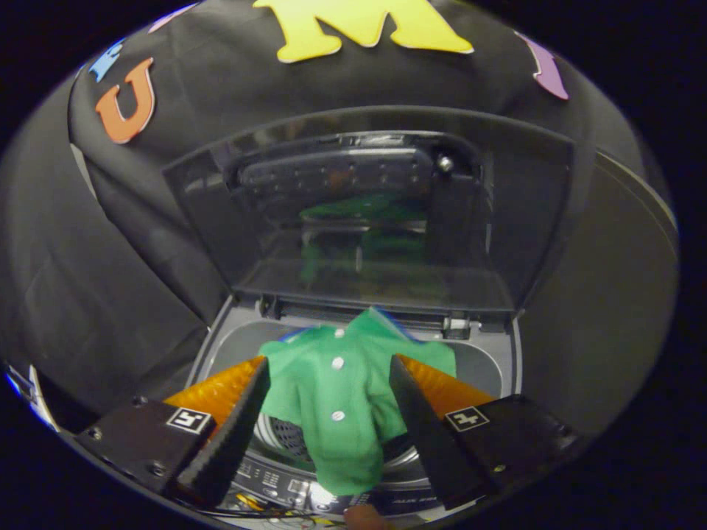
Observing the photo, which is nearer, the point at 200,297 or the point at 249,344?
the point at 249,344

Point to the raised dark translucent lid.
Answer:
[369,220]

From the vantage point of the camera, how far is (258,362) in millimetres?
129

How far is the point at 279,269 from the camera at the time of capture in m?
0.268

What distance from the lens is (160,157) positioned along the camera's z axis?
407mm

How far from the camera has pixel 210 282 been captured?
84.5 cm

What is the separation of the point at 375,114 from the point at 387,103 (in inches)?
12.41

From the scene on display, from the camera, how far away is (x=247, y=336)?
25.2 centimetres

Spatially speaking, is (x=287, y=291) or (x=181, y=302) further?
(x=181, y=302)

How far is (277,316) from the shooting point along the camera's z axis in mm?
262

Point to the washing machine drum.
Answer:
(287,434)

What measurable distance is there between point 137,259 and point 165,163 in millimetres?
459

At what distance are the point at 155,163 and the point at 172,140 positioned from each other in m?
0.115

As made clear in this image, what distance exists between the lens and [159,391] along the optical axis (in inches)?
28.76

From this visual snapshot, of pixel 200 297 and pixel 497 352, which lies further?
pixel 200 297

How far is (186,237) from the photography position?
655 mm

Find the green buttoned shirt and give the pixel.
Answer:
[336, 397]

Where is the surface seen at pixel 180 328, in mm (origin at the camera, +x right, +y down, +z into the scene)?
(-817, 353, 872)

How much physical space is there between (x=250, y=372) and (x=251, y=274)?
0.602 ft

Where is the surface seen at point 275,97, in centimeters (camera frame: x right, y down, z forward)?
(-13.7, -37.2, 32.2)
